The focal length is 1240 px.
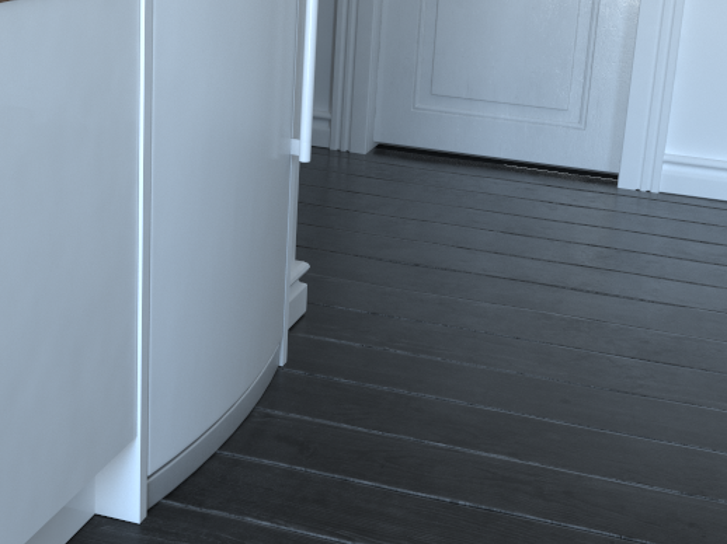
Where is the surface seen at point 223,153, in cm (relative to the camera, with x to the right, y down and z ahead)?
(-21, -18, 187)

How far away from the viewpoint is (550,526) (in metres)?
1.91

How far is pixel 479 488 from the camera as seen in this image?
2001 millimetres

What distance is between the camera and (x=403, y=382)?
92.9 inches

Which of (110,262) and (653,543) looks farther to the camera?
(653,543)

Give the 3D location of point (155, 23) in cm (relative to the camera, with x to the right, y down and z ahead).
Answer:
(-28, -33, 162)

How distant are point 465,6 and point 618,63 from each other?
498 mm

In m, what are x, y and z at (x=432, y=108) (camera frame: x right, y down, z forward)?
(0.22, -0.52, 3.91)

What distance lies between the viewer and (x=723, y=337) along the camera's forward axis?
267 centimetres

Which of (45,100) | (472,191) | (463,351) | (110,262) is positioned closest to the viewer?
(45,100)

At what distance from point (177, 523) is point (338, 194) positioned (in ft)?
5.80

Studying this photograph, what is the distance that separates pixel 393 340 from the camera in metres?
2.54

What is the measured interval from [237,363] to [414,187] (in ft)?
5.38

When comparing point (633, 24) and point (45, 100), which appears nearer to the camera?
point (45, 100)

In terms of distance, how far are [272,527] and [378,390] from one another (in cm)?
51

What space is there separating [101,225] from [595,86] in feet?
8.05

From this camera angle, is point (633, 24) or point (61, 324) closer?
point (61, 324)

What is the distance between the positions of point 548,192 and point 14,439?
242cm

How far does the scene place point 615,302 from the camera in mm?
2829

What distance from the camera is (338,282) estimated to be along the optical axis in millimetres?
2839

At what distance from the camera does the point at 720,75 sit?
11.7 ft

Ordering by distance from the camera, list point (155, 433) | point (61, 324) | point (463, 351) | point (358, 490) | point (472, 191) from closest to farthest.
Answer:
point (61, 324) < point (155, 433) < point (358, 490) < point (463, 351) < point (472, 191)

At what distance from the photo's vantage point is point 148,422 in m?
1.82
